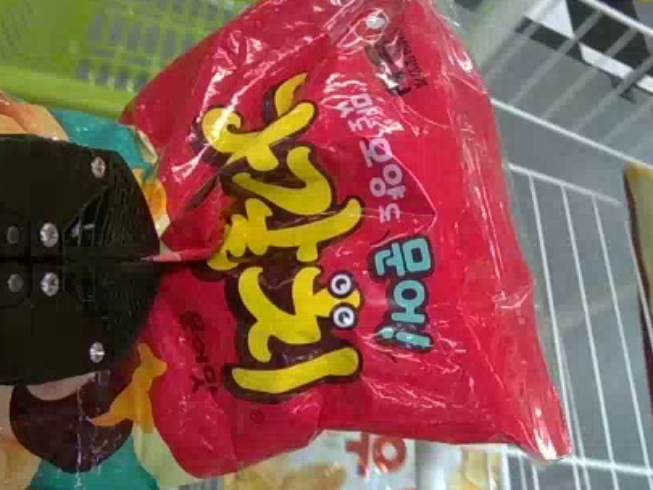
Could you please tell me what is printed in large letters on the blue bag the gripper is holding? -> The bag is red, with yellow Korean lettering.
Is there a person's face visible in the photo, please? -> No, there isn't.
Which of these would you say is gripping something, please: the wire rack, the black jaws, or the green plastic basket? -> Jaws
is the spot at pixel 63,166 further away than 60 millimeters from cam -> Yep
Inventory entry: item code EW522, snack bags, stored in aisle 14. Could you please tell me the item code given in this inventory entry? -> The item code is EW522.
